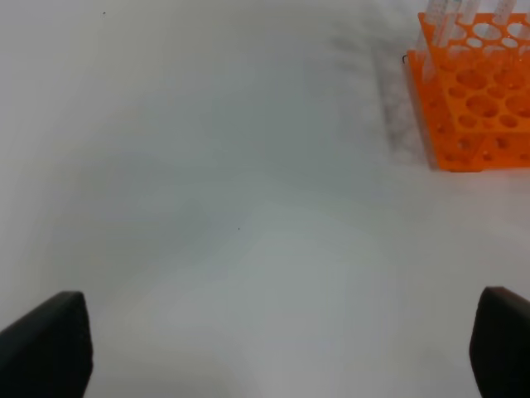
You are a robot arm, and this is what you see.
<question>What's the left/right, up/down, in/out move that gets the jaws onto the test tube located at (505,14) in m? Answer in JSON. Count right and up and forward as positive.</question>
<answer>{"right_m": 0.197, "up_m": 0.054, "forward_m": 0.351}</answer>
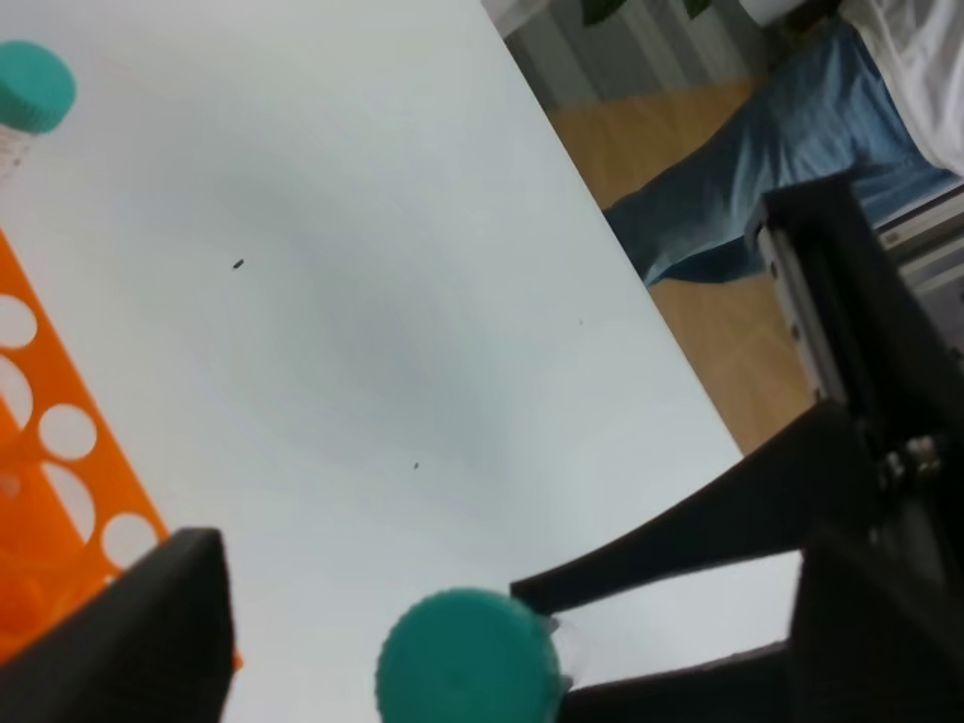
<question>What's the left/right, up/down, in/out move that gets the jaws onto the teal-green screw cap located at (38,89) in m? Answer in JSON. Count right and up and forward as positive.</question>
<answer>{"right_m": -0.104, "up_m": 0.052, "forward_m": 0.113}</answer>
